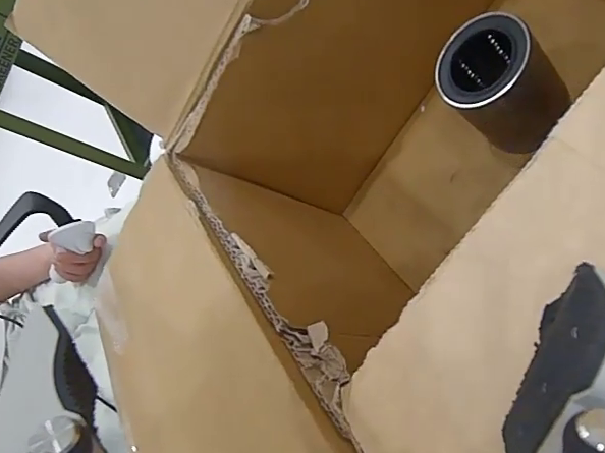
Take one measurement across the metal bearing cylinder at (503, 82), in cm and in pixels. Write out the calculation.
True size ~ 4.8 cm
Opposite edges: (469, 120), (538, 44)
Apparent size = sqrt((538 - 469)**2 + (120 - 44)**2) = 103 px
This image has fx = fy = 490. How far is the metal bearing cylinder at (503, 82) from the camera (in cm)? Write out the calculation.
Distance from the camera = focal length * true size / apparent size = 490 * 4.8 / 103 = 22.8 cm
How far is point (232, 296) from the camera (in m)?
0.210
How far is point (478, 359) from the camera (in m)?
0.125
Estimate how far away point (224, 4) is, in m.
0.251
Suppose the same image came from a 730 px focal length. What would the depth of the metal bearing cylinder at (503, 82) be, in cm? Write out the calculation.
Distance from the camera = focal length * true size / apparent size = 730 * 4.8 / 103 = 34.0 cm
